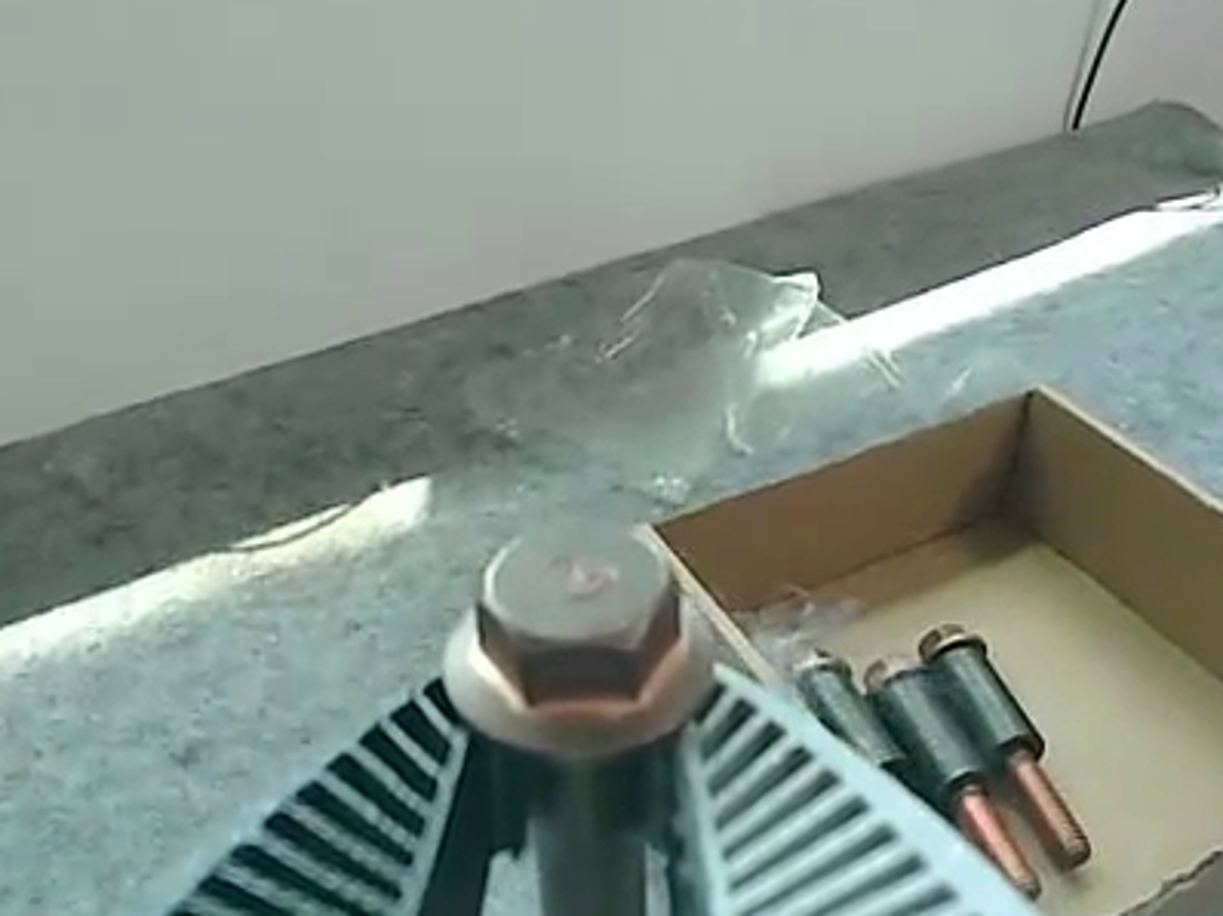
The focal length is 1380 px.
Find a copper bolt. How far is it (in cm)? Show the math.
Pixel: (1046, 809)
Edges: (1012, 751), (1080, 864)
Size in the image = √((1080 - 1012)² + (864 - 751)²) = 132 px
Actual size ≈ 3.2 cm
Depth = focal length × actual size / size in the image = 1380 × 3.2 / 132 = 33.5 cm
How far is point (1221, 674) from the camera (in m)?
0.40
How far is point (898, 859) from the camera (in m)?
0.09
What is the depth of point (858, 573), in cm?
43.5
